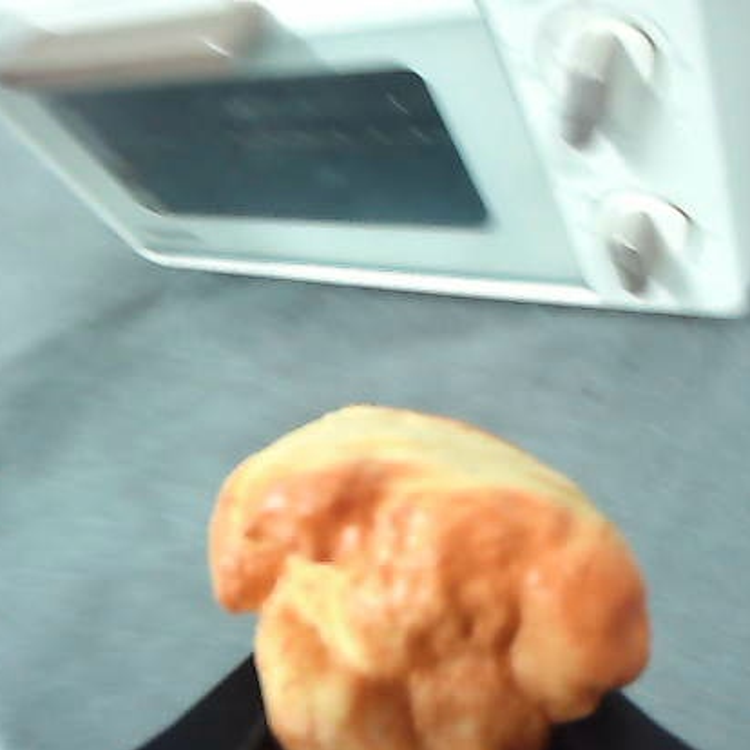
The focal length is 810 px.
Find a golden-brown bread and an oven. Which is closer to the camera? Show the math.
Golden-brown bread: at (430, 598), depth ≈ 7.8 cm
Oven: at (357, 163), depth ≈ 35.6 cm
Depths: 7.8 < 35.6
Closer to the camera: golden-brown bread
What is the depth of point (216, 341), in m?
0.498
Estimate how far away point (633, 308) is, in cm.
38.9
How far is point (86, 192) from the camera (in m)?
0.476
